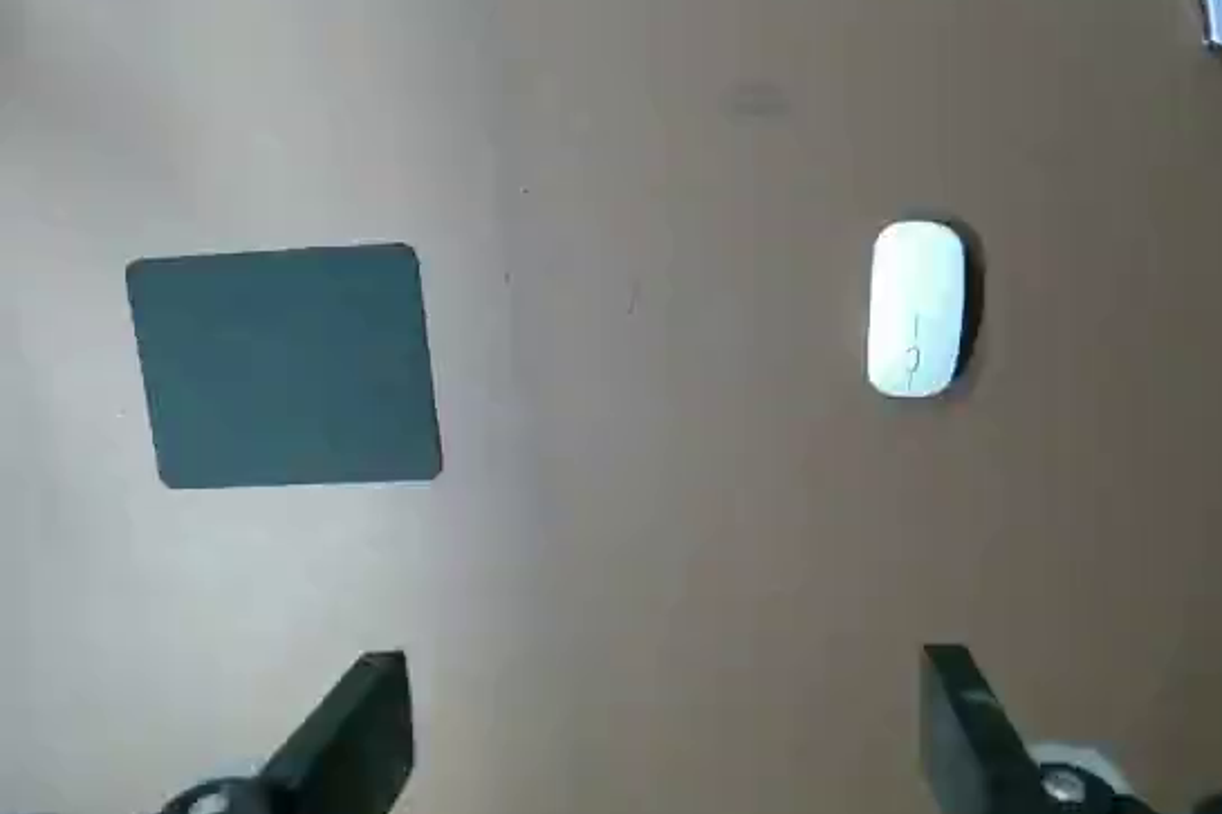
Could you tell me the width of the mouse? 58 mm
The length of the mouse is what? 111 mm
